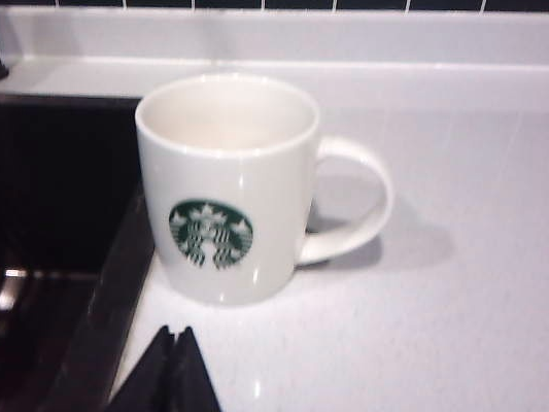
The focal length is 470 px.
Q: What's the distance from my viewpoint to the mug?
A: around 19.2 cm
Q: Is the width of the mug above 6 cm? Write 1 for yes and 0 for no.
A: 1
